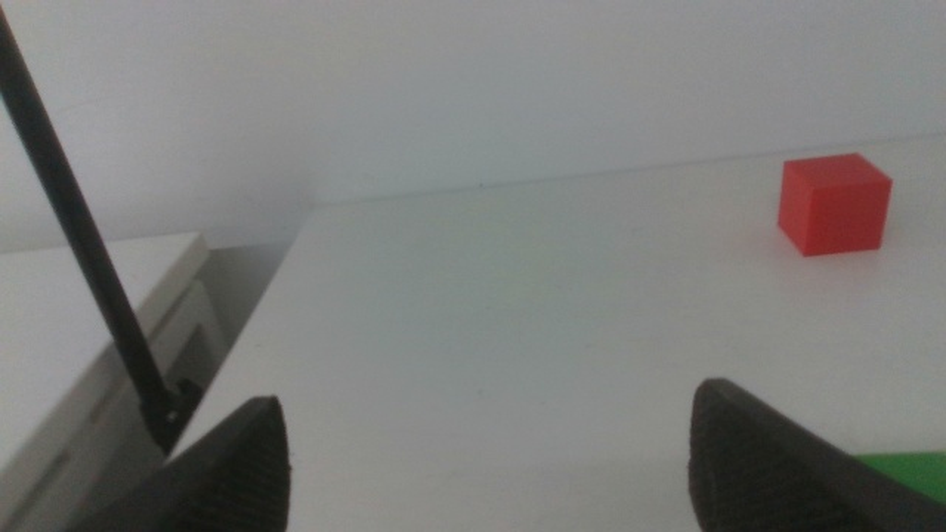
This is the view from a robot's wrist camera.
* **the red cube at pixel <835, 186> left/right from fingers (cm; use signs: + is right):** +24.1
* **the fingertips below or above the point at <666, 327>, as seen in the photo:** below
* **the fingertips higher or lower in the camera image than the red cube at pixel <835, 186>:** lower
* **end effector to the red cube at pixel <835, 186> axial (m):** 0.341
